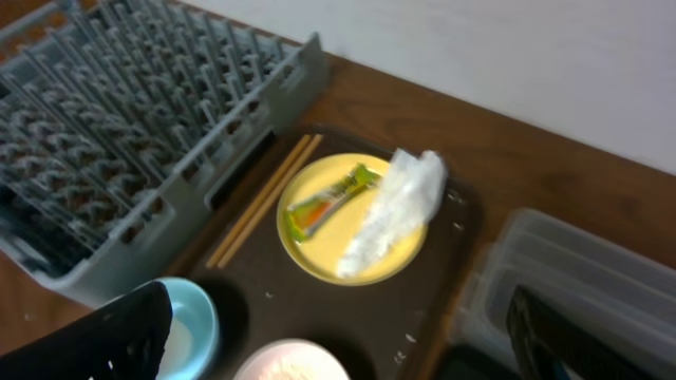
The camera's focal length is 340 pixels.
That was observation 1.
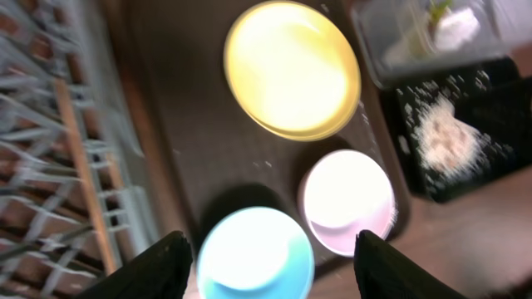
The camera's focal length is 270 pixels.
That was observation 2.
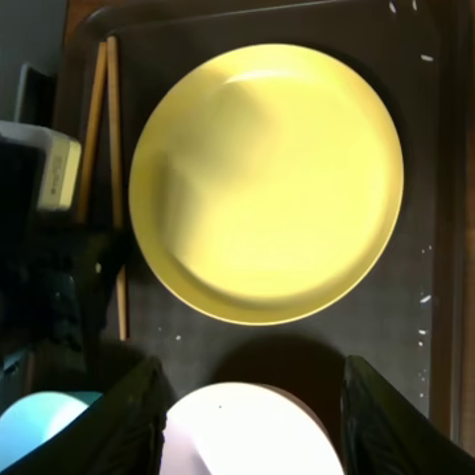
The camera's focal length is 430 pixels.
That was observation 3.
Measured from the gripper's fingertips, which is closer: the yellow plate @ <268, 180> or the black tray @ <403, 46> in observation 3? yellow plate
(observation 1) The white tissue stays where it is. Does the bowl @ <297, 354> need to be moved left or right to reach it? right
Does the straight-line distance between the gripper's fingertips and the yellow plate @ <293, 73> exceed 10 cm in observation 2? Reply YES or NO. YES.
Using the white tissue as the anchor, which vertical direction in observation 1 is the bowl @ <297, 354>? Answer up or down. down
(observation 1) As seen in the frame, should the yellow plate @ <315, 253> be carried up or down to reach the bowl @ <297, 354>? down
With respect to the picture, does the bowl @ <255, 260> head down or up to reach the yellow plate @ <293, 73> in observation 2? up
